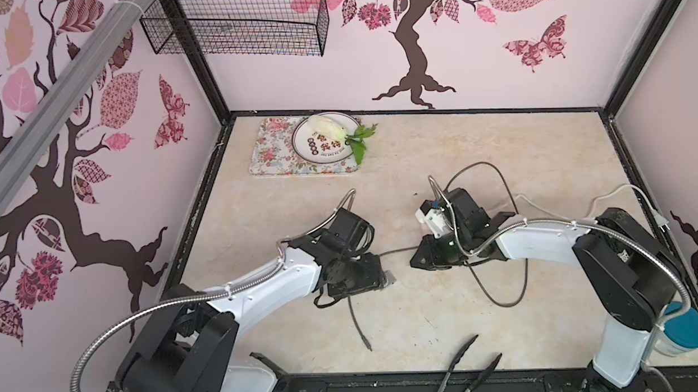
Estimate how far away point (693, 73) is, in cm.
91.2
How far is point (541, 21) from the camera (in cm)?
106.6
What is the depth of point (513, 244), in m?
0.654
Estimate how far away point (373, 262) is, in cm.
79.3
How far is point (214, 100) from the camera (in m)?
1.190
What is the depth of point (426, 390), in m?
0.774
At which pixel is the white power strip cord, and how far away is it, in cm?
(660, 218), 103.1 cm
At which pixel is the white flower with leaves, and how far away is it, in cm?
(331, 125), 112.6 cm
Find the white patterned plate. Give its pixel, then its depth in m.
(321, 138), 1.160 m
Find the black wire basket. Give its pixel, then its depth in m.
(236, 5), 0.949 m
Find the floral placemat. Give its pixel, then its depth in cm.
(273, 153), 113.3 cm
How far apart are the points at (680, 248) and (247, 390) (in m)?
0.993
